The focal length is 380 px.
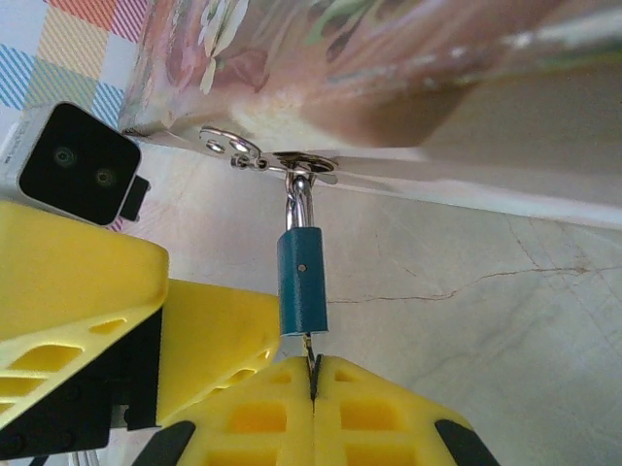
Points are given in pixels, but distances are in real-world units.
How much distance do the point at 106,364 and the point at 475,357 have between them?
135 mm

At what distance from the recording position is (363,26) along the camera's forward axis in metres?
0.050

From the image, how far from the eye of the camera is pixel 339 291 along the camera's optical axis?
163 mm

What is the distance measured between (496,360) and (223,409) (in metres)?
0.078

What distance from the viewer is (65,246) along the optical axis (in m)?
0.081

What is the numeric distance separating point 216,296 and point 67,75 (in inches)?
25.19

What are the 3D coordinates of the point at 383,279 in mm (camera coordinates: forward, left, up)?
(145, -29, -17)

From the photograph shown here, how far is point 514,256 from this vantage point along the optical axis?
107 mm

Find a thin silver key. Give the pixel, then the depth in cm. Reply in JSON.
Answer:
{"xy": [311, 361], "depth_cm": 8.6}

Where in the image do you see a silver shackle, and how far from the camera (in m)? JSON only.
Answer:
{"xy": [307, 202], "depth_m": 0.093}

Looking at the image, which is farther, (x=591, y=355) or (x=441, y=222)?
(x=441, y=222)

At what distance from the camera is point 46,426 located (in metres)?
0.125

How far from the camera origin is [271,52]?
65 mm

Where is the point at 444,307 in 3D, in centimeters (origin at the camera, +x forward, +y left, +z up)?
(12.2, -4.4, -2.3)

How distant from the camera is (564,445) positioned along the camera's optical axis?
0.090m

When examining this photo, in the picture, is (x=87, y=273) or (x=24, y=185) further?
(x=24, y=185)

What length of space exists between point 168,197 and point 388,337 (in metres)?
0.335

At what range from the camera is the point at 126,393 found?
6.07 inches

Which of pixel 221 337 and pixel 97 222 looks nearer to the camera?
pixel 221 337

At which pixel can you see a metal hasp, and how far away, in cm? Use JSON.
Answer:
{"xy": [307, 163], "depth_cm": 8.6}
